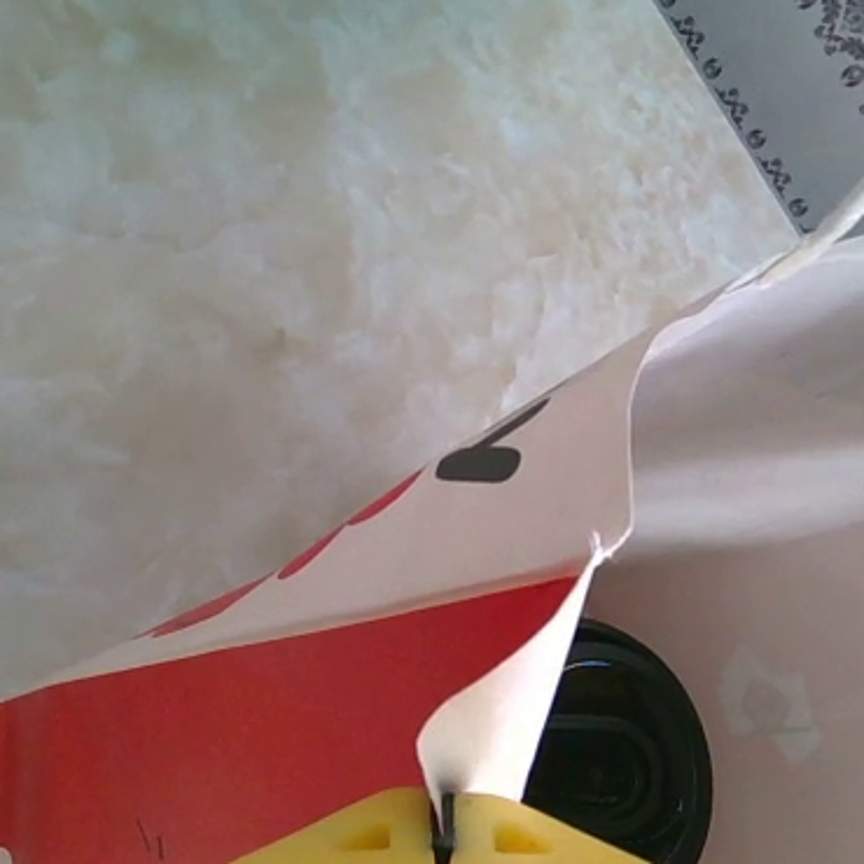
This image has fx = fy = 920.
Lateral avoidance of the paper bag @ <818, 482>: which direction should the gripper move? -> left
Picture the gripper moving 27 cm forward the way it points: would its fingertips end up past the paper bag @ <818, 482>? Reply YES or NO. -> YES
